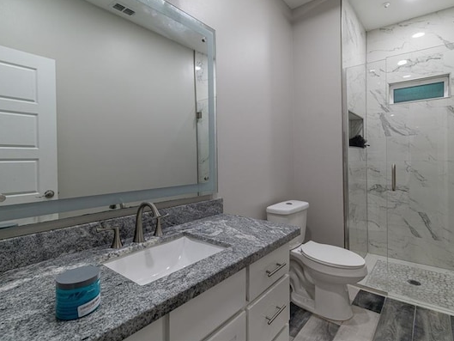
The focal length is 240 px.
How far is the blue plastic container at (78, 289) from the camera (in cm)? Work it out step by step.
Endpoints: (78, 267), (78, 318)
Physical size ≈ 11.8 cm
Size in pixels = 318 − 267 = 51 px
Depth = focal length × physical size ÷ size in pixels = 240 × 11.8 ÷ 51 = 55.5 cm
